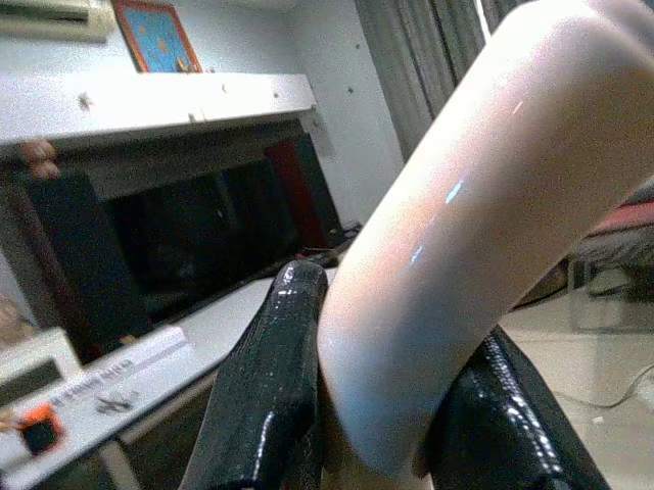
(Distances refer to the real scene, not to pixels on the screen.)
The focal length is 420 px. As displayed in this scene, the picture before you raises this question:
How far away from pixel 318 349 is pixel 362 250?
1.6 cm

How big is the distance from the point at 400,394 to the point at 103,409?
3.714 ft

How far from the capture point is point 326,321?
0.206ft

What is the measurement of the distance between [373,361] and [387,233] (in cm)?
1.9

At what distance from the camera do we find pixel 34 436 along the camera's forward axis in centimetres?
85.2

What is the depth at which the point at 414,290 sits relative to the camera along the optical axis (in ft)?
0.192

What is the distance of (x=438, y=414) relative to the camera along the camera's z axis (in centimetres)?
6.3

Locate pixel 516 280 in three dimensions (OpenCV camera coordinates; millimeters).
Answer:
(28, 6, 60)

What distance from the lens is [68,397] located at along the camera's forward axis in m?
1.077

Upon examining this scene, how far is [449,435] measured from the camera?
6.1 cm

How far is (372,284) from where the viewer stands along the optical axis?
0.060m

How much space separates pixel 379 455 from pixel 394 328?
0.022 metres

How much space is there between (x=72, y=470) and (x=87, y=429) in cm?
14.2

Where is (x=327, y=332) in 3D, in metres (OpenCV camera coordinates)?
(0.000, 0.014, 0.062)

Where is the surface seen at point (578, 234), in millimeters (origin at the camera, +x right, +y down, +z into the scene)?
(39, -1, 63)

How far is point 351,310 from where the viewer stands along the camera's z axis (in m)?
0.061

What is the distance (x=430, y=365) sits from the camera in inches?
2.39

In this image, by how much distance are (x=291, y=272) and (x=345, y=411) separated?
2.7 centimetres
